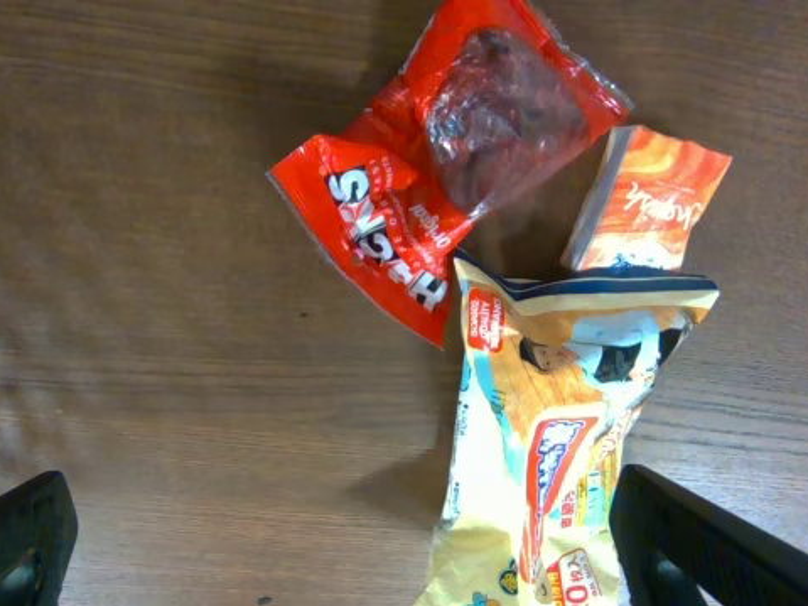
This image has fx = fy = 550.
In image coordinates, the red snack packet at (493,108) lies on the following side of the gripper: right.
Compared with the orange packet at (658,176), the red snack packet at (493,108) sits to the left in the photo.
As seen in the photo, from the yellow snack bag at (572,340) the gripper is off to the left.
